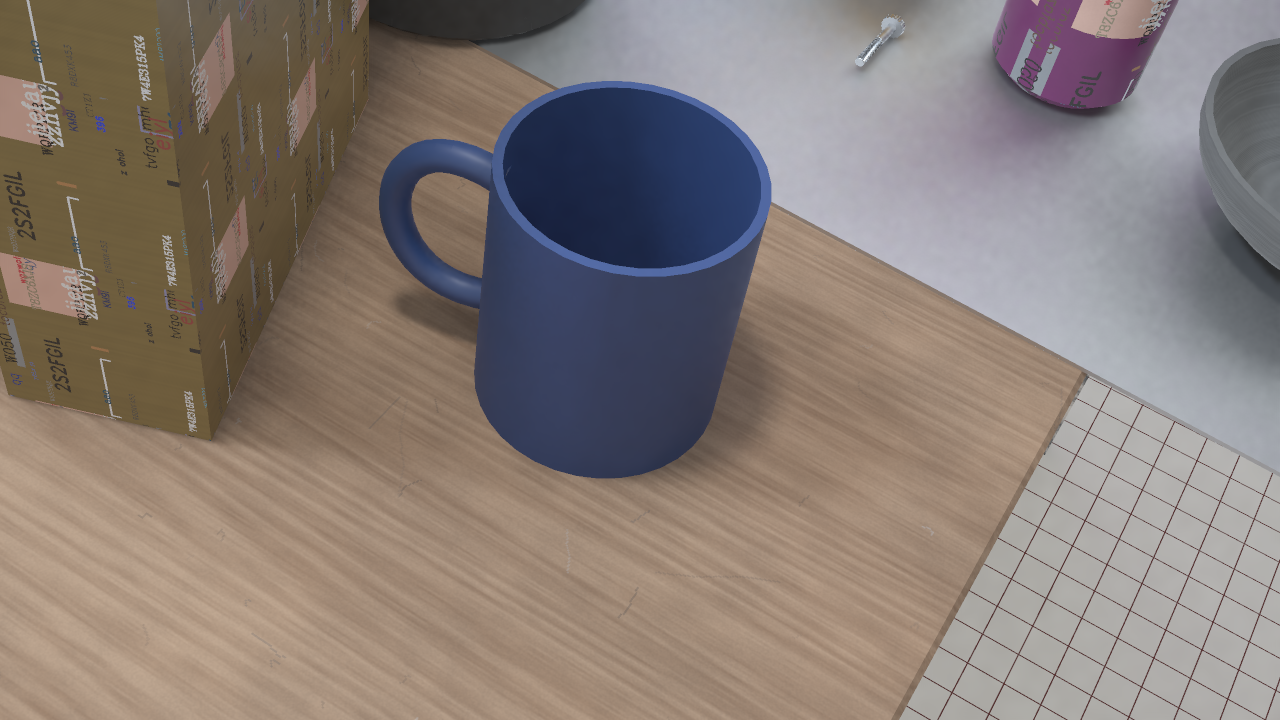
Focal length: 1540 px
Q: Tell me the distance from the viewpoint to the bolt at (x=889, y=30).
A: About 628 mm.
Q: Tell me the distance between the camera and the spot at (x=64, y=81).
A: I'd estimate 363 mm.
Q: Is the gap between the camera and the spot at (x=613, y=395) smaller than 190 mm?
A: no
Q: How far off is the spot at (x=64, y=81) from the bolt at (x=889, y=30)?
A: That's roughly 363 mm.
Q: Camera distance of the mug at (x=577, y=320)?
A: 422 mm from the camera.
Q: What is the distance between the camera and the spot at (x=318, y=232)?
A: That's 525 mm.
